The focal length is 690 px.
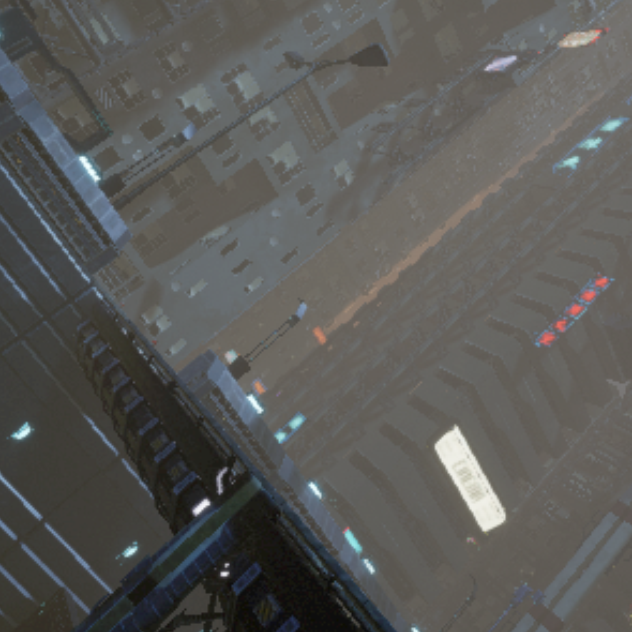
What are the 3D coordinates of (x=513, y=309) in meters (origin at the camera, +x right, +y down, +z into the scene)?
(15.70, -0.90, 55.49)

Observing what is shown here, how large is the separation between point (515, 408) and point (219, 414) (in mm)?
33837

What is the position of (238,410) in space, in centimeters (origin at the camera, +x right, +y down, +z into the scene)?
(-314, 356, 2933)

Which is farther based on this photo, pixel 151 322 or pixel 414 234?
pixel 414 234

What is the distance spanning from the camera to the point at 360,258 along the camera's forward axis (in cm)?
7543

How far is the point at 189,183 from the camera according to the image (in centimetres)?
4104

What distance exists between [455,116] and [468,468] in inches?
997

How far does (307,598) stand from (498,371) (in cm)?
4543

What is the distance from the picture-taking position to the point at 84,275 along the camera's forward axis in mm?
23957

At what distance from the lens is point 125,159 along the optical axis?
37131mm

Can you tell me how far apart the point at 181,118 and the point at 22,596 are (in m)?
23.9

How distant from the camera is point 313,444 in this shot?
54.8 meters

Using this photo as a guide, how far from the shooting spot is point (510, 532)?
6709cm

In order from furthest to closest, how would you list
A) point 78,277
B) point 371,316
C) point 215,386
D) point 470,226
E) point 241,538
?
point 470,226
point 371,316
point 215,386
point 78,277
point 241,538

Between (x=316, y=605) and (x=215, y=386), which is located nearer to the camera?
(x=316, y=605)

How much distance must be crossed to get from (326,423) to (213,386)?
1158 inches

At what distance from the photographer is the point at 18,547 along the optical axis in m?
25.8

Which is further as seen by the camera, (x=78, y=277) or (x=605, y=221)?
(x=605, y=221)

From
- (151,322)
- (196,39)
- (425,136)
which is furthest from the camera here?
(425,136)

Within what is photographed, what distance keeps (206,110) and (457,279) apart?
31296 millimetres

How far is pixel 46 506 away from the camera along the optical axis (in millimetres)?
26083

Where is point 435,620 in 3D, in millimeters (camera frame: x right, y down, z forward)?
(10247, 24981, 64825)

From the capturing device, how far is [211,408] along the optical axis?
2846cm
